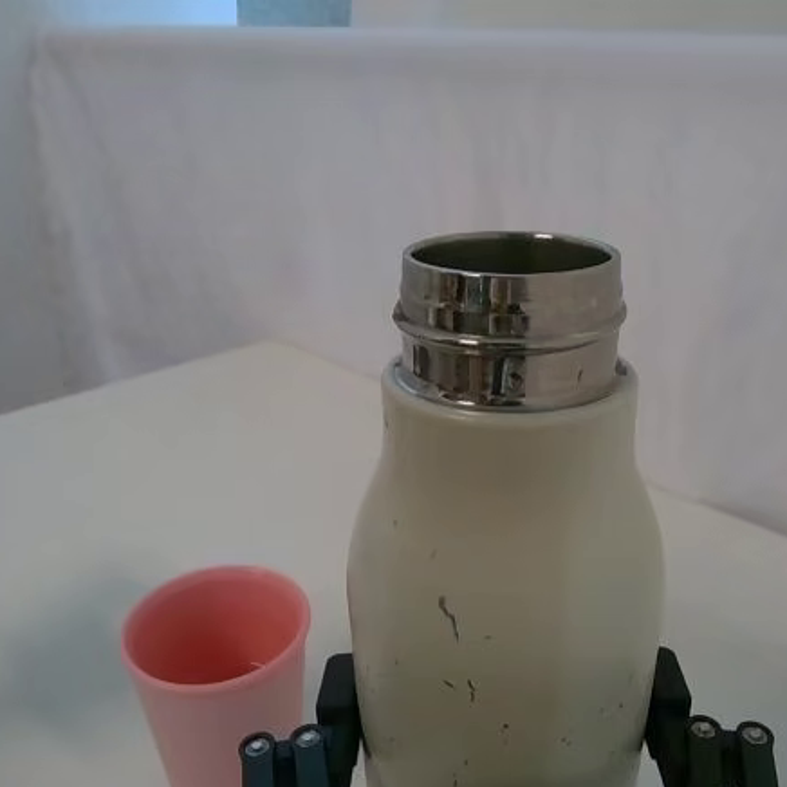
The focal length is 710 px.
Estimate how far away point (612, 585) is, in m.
0.127
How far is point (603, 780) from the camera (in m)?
0.143
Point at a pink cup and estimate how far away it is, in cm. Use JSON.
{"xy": [217, 641], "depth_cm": 29.8}
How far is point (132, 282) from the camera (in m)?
0.898
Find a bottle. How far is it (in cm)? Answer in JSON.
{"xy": [506, 573], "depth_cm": 12.0}
